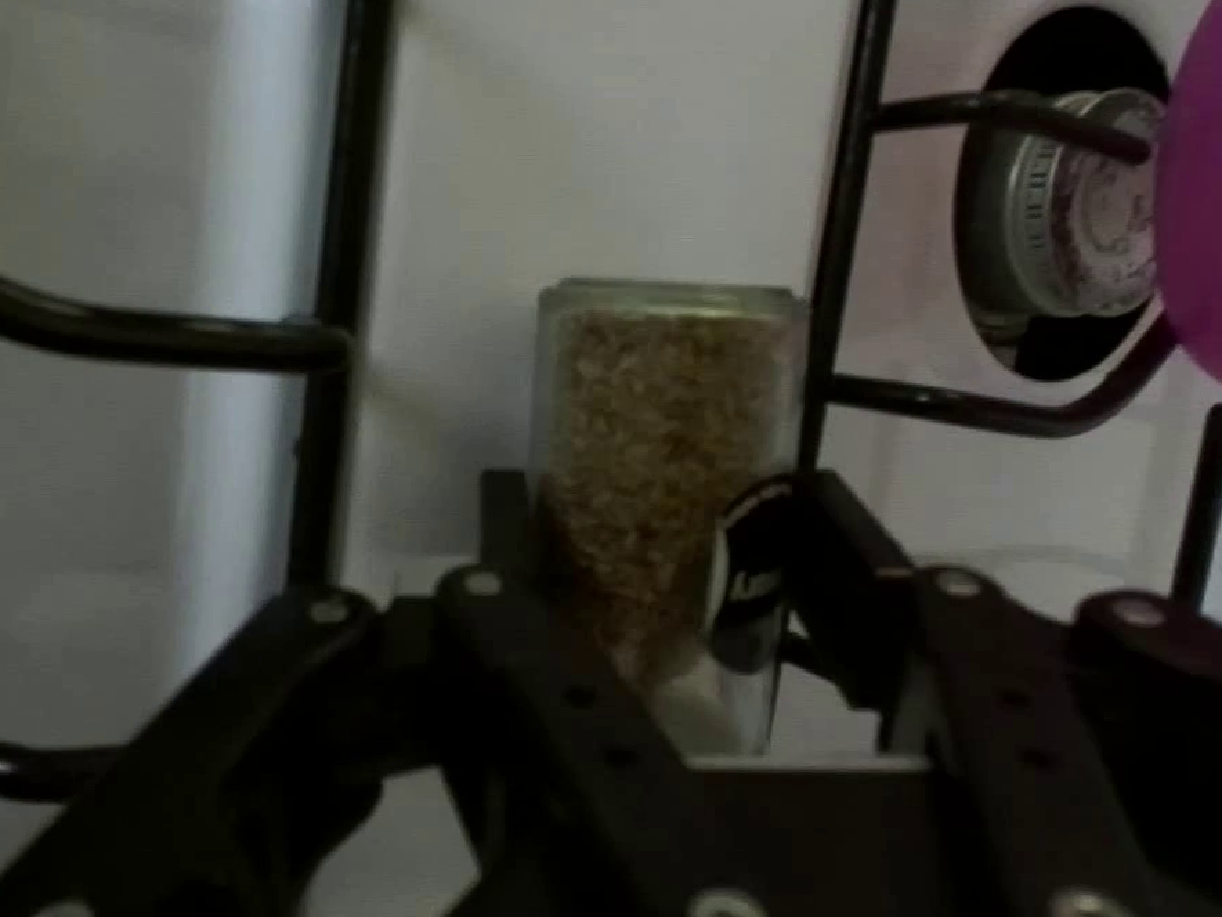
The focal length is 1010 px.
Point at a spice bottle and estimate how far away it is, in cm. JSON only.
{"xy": [662, 405], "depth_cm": 14.0}
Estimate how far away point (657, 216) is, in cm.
18.9
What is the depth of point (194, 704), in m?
0.102
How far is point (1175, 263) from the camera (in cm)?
20.4
